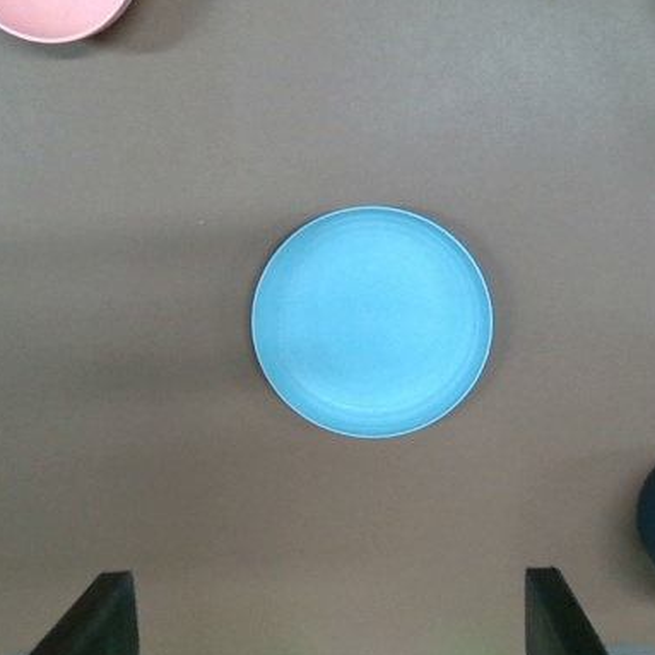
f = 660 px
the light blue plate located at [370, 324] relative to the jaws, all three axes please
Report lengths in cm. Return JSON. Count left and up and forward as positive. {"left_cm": -0.9, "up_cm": 2.4, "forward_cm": 41.8}
